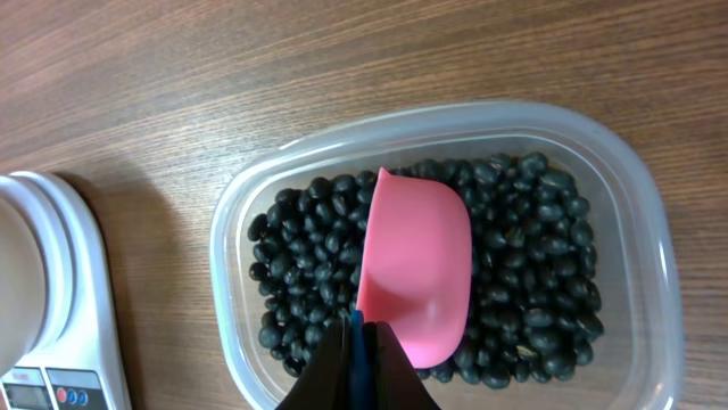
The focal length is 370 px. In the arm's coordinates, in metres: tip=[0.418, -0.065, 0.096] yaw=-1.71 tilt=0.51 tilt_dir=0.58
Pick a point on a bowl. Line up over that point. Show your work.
Bowl: at (643, 387)
Going straight down, the gripper lands at: (385, 310)
Offset right in the picture ≈ 0.073 m
Offset up in the picture ≈ -0.017 m
Picture right, in the arm's axes = (cos(yaw), sin(yaw)) = (cos(-1.71), sin(-1.71)) = (-0.139, -0.990)
Picture up, in the arm's axes = (-sin(yaw), cos(yaw)) = (0.990, -0.139)
Move = offset right × picture right + offset up × picture up = 0.073 × (-0.139, -0.990) + (-0.017) × (0.990, -0.139) = (-0.027, -0.070) m
New position = tip + move = (0.418, -0.065) + (-0.027, -0.070) = (0.391, -0.135) m
Length of the move = √((-0.027)² + (-0.070)²) = 0.075 m
Lined up before the move (within 0.02 m)? 0.075 ≥ 0.02, so no
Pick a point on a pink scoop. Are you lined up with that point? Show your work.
Pink scoop: at (415, 263)
Going straight down, the gripper lands at: (385, 310)
Offset right in the picture ≈ 0.007 m
Offset up in the picture ≈ 0.014 m
Picture right, in the arm's axes = (cos(yaw), sin(yaw)) = (cos(-1.71), sin(-1.71)) = (-0.139, -0.990)
Picture up, in the arm's axes = (-sin(yaw), cos(yaw)) = (0.990, -0.139)
Move = offset right × picture right + offset up × picture up = 0.007 × (-0.139, -0.990) + 0.014 × (0.990, -0.139) = (0.013, -0.009) m
New position = tip + move = (0.418, -0.065) + (0.013, -0.009) = (0.431, -0.074) m
Length of the move = √(0.013² + (-0.009)²) = 0.016 m
Lined up (within 0.02 m)? 0.016 < 0.02, so yes
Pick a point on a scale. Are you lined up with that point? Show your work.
Scale: at (66, 376)
Going straight down, the gripper lands at: (385, 310)
Offset right in the picture ≈ -0.283 m
Offset up in the picture ≈ -0.114 m
Picture right, in the arm's axes = (cos(yaw), sin(yaw)) = (cos(-1.71), sin(-1.71)) = (-0.139, -0.990)
Picture up, in the arm's axes = (-sin(yaw), cos(yaw)) = (0.990, -0.139)
Move = offset right × picture right + offset up × picture up = -0.283 × (-0.139, -0.990) + (-0.114) × (0.990, -0.139) = (-0.074, 0.296) m
New position = tip + move = (0.418, -0.065) + (-0.074, 0.296) = (0.344, 0.231) m
Length of the move = √((-0.074)² + 0.296²) = 0.305 m
Lined up (within 0.02 m)? 0.305 ≥ 0.02, so no
